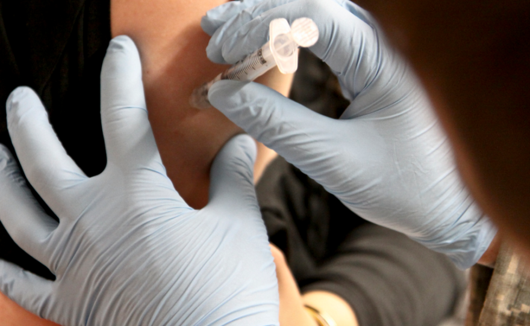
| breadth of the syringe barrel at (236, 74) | 1.0 centimetres. |
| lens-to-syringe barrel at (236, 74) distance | 24.3 centimetres. |
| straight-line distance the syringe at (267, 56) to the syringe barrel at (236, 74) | 2.6 centimetres. |
